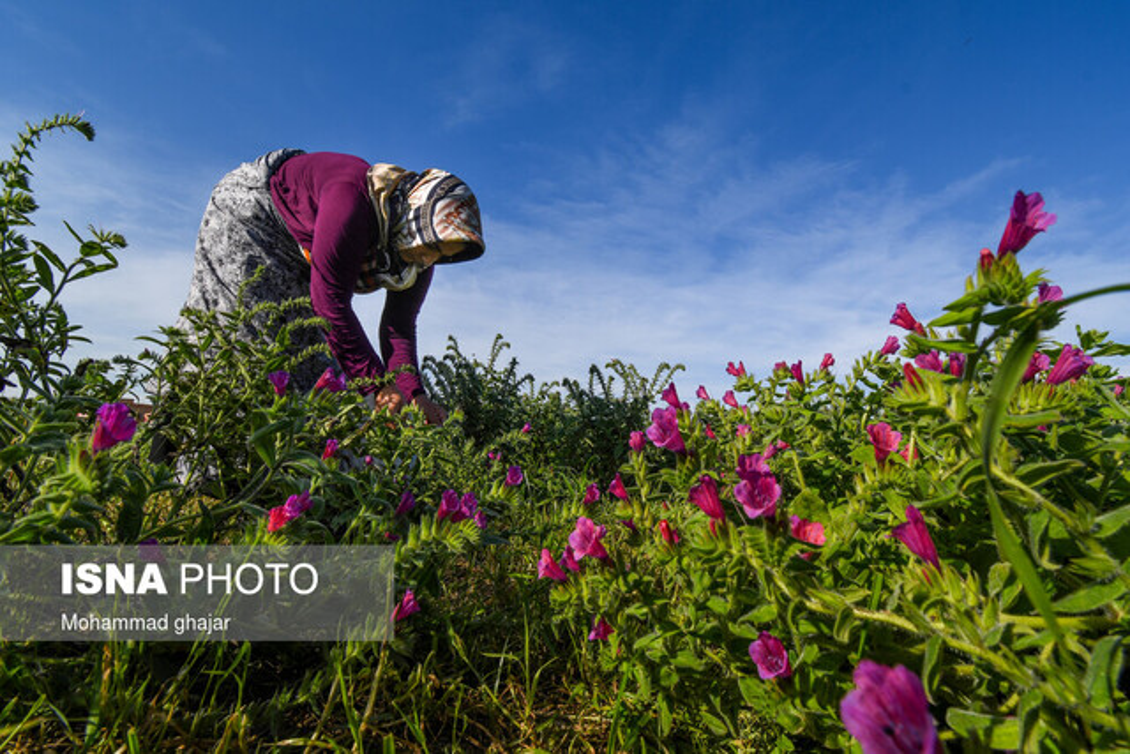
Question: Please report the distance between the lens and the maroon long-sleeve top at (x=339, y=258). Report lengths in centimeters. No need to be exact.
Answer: 169 cm or so.

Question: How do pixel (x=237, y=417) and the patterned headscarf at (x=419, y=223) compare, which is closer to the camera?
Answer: Pixel (x=237, y=417), by the look of it.

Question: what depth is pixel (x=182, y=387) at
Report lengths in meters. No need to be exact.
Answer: Its depth is about 1.01 m.

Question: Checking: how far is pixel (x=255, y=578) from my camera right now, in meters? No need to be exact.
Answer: The depth is 0.89 m.

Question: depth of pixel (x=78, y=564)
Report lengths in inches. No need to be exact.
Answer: 33 in, roughly.

